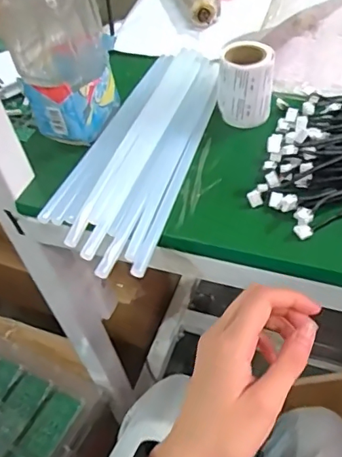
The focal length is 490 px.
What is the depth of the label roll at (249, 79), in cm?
53.2
